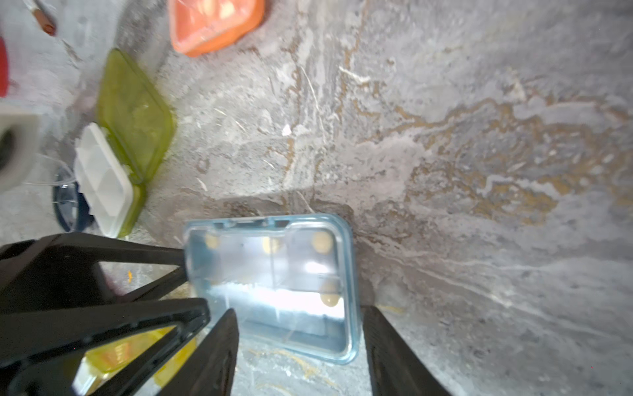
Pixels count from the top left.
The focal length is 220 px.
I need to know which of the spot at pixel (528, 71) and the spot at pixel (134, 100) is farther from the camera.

The spot at pixel (134, 100)

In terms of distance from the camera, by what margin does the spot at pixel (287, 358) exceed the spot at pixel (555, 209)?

About 6.1 centimetres

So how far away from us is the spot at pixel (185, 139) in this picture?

About 17.4 centimetres

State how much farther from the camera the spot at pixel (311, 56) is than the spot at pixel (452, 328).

About 2.1 centimetres

